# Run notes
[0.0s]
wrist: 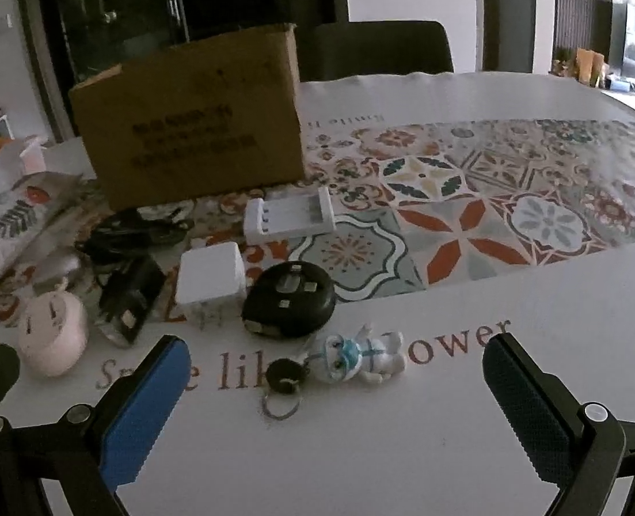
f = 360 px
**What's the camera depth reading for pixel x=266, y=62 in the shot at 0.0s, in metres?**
~0.267 meters

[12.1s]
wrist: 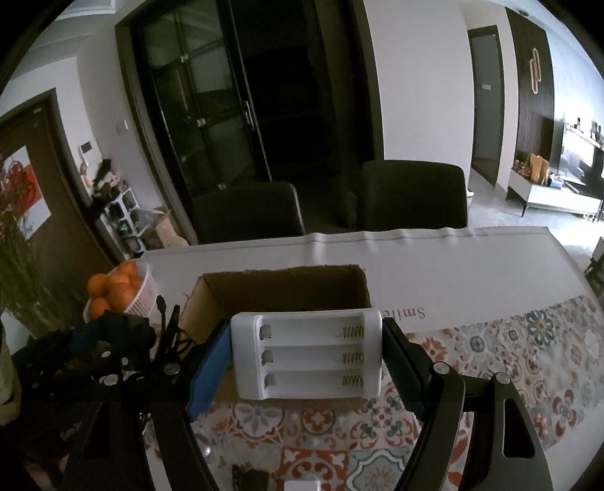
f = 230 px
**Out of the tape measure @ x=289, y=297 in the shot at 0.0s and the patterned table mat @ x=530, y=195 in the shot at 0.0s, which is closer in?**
The tape measure

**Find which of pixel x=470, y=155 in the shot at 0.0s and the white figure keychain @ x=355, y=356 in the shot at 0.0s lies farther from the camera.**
Pixel x=470, y=155 in the shot at 0.0s

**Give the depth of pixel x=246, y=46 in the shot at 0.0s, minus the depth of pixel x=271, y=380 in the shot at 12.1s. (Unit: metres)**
0.149 meters

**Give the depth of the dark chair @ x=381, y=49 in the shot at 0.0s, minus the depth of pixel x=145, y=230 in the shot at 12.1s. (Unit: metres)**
-0.703 meters

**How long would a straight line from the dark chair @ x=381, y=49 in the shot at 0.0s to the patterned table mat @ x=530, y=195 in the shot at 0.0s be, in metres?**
~0.674 meters

